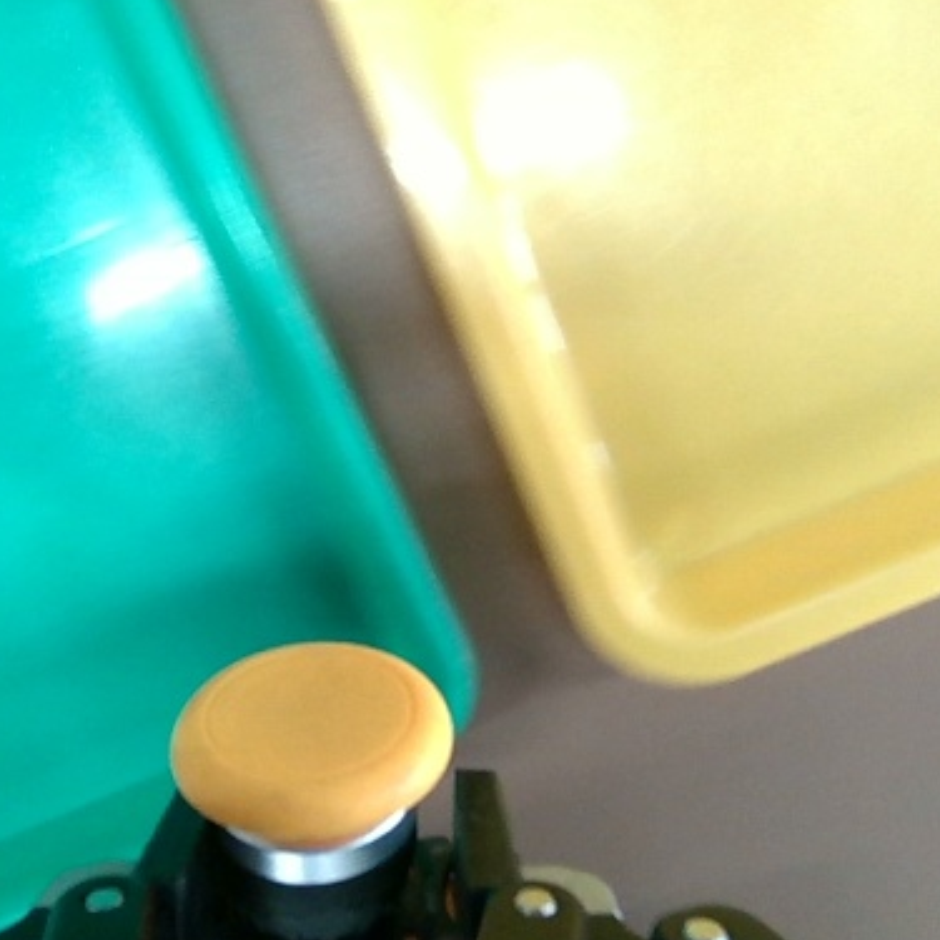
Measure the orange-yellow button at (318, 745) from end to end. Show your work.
Physical size ≈ 4.0 cm
Opposite edges: (171, 745), (449, 745)
Size in the image = 449 − 171 = 278 px
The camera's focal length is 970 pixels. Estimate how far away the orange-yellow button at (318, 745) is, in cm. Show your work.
Distance = focal length × physical size / size in the image = 970 × 4.0 / 278 = 14.0 cm
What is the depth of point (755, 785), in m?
0.302
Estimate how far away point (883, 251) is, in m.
0.267
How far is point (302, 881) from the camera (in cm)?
13.5
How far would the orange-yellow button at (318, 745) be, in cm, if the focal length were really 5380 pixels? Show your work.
Distance = focal length × physical size / size in the image = 5380 × 4.0 / 278 = 77.4 cm
